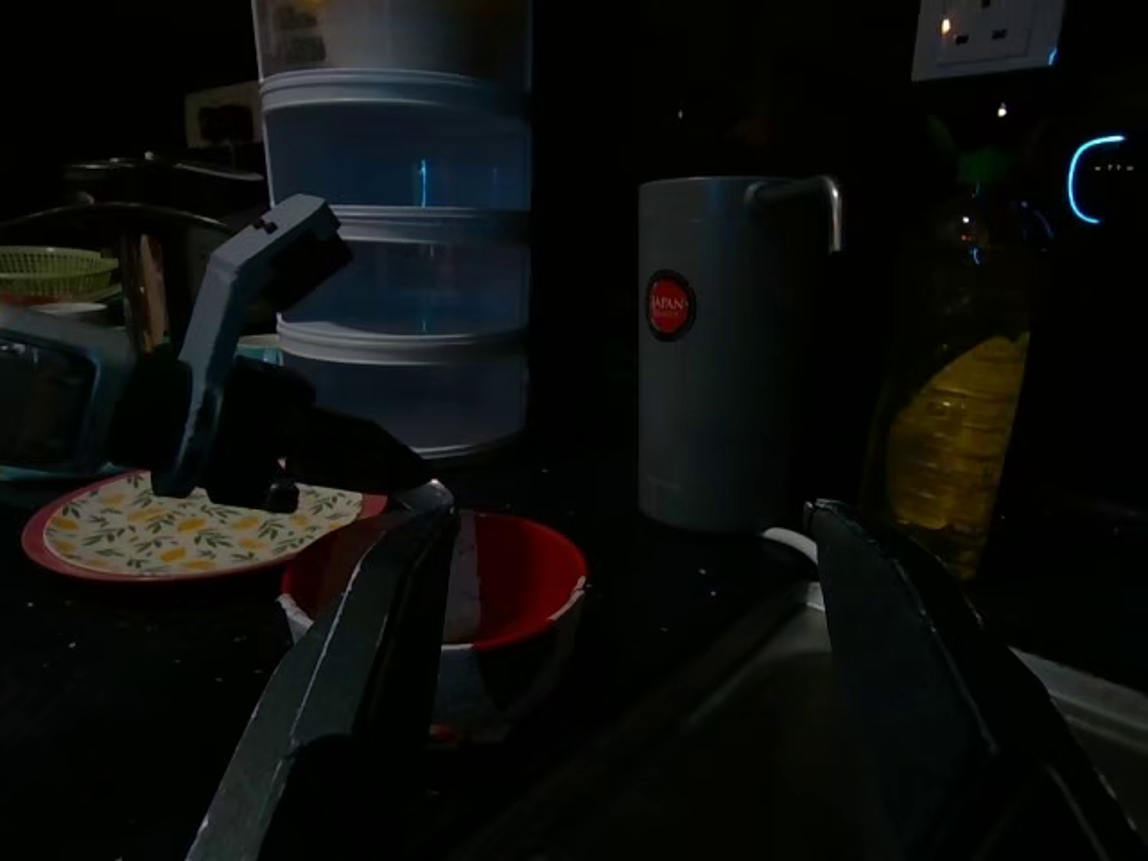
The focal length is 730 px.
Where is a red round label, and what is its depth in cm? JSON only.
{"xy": [668, 295], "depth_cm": 47.9}
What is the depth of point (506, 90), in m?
0.587
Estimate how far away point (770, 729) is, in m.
0.378
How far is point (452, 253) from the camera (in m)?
0.609
